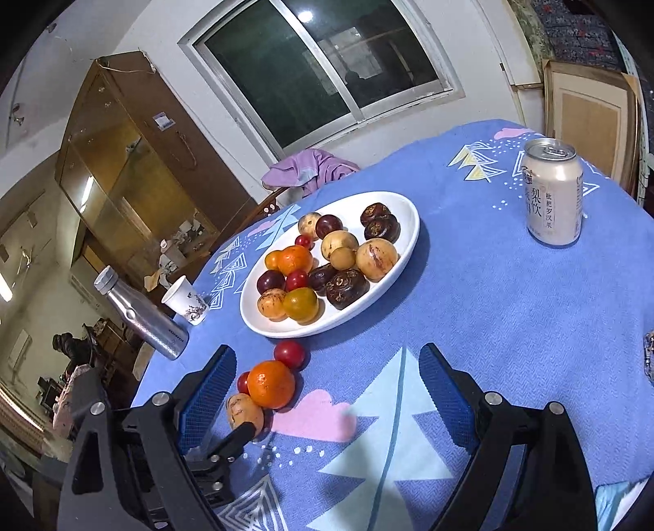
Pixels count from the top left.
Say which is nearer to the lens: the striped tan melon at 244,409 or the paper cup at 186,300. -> the striped tan melon
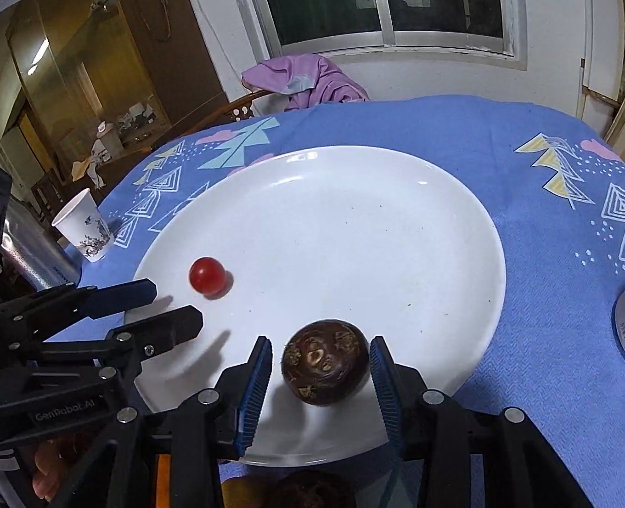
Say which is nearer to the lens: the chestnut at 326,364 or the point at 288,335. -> the chestnut at 326,364
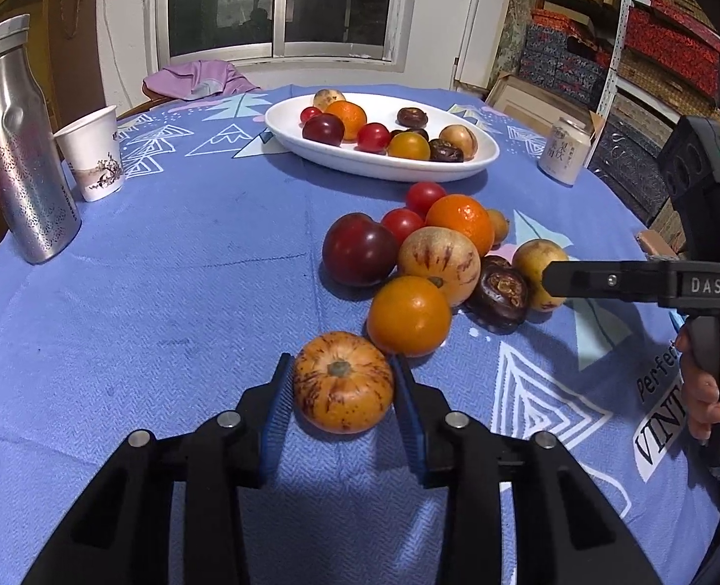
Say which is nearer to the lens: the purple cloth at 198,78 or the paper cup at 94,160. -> the paper cup
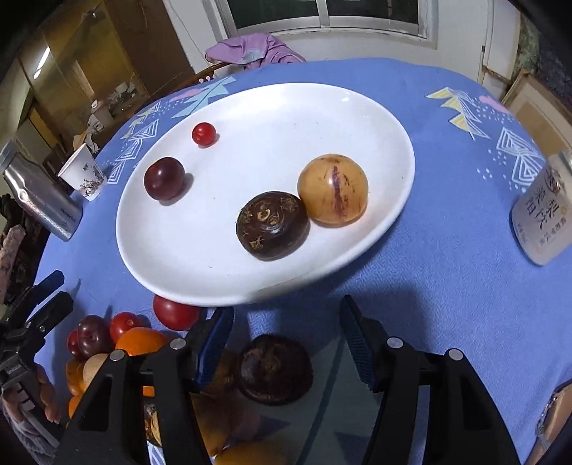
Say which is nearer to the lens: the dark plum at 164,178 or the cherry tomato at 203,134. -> the dark plum
